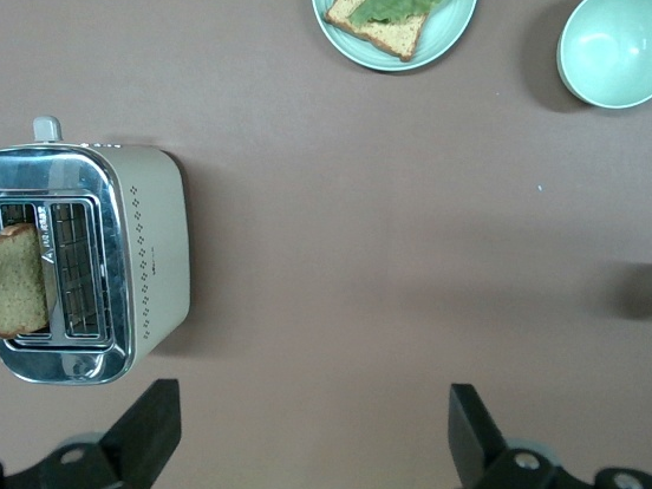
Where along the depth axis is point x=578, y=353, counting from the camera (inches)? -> 24in.
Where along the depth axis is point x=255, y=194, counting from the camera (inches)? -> 24in.
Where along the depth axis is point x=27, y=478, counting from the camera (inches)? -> 4in.
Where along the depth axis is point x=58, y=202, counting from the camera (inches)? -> 18in.
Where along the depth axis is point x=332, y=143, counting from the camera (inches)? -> 23in.
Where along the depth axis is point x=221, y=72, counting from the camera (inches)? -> 23in.
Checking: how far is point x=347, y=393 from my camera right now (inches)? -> 26in.
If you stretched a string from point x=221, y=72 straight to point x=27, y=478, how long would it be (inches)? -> 22in.
